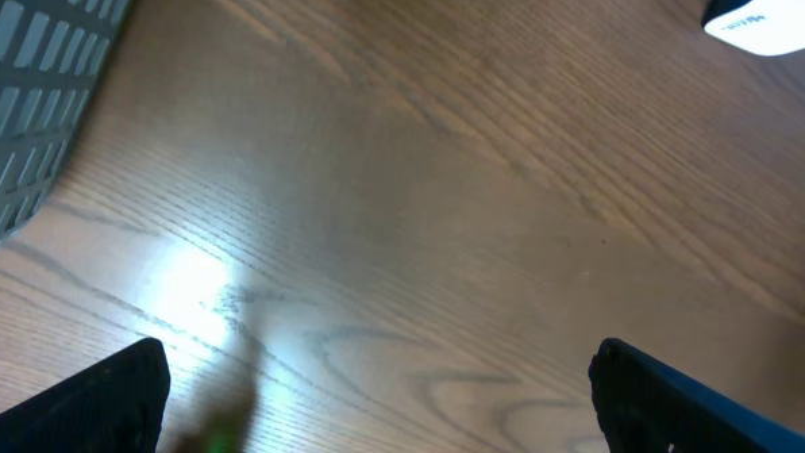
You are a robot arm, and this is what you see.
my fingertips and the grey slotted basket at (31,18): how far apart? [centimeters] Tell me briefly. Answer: Roughly 21.4 cm.
